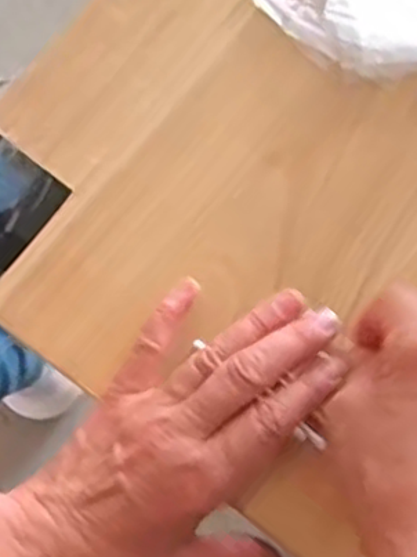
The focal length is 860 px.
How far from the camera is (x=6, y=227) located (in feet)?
1.495

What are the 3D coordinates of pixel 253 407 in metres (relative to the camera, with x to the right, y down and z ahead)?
(0.020, 0.058, 0.383)

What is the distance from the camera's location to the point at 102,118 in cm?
47.6

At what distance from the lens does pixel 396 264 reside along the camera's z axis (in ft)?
1.466

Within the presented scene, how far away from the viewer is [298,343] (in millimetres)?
394

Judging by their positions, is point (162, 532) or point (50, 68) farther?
point (50, 68)

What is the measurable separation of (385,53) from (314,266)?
4.80 inches

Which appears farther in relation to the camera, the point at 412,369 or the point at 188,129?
the point at 188,129

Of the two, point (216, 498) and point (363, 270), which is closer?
point (216, 498)

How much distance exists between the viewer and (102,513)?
1.213 ft

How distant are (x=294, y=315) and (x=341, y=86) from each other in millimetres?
142

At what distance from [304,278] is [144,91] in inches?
5.32

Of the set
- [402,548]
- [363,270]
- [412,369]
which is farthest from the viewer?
[363,270]

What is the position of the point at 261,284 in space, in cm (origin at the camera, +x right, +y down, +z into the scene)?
(2.7, 0.3, 44.3)

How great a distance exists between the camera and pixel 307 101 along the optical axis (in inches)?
18.70

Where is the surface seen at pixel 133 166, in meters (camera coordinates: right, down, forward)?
(-0.040, -0.058, 0.466)

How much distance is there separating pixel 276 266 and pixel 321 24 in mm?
136

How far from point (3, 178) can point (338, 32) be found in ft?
0.634

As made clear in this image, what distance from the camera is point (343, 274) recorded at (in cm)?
44.5

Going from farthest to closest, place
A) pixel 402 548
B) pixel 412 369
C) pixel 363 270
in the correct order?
pixel 363 270, pixel 412 369, pixel 402 548

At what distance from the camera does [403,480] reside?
0.327 meters

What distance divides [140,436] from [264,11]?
24.8 cm

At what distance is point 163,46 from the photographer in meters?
0.486
